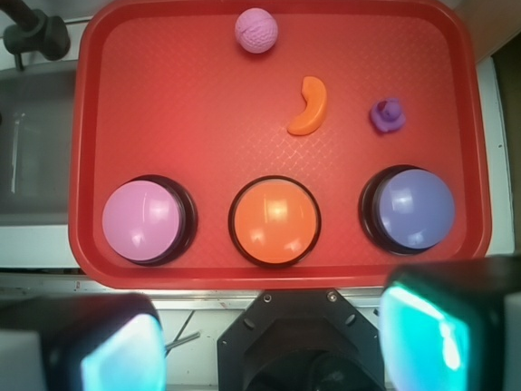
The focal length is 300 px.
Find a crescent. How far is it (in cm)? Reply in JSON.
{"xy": [310, 107], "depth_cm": 29.4}
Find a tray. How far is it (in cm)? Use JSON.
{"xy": [182, 101], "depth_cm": 30.1}
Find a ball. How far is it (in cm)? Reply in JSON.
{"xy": [255, 29], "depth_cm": 28.1}
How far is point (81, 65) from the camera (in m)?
0.290
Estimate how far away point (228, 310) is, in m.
0.289
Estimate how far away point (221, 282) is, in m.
0.275
